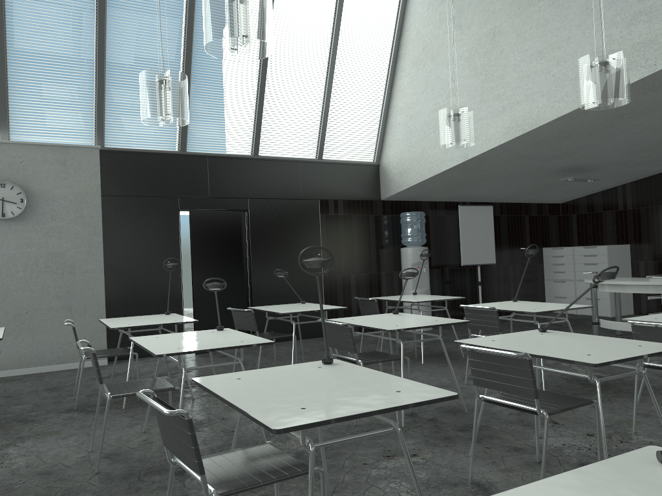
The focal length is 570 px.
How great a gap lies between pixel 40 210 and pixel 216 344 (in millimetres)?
3974

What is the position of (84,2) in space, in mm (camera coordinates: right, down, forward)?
(-2747, -2733, 6385)

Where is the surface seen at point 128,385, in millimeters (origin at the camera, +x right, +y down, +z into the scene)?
(-1235, 843, 3503)

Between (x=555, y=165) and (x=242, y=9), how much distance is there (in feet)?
20.0

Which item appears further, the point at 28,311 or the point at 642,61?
the point at 28,311

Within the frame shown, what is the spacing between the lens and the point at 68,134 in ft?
21.9

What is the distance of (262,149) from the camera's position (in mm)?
7869

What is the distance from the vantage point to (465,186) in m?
8.51

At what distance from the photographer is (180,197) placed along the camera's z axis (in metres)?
7.29

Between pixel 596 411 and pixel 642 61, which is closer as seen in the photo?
pixel 596 411

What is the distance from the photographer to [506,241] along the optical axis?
32.8 feet

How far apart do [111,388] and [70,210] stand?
3.65 metres

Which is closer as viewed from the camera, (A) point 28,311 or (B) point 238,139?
(A) point 28,311

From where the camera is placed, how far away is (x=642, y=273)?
9346 millimetres

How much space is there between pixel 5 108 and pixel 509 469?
617 cm

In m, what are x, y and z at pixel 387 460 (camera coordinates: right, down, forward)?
(0.32, 1.20, 3.22)

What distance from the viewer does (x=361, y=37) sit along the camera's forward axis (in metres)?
8.07

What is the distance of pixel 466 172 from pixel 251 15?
5.27 meters

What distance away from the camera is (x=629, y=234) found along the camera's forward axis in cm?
952

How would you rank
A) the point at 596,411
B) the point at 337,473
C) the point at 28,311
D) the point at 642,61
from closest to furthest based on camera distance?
the point at 596,411 → the point at 337,473 → the point at 642,61 → the point at 28,311

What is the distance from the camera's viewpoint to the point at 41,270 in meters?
6.30

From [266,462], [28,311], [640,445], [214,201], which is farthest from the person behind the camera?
[214,201]

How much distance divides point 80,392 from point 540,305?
4.19 metres
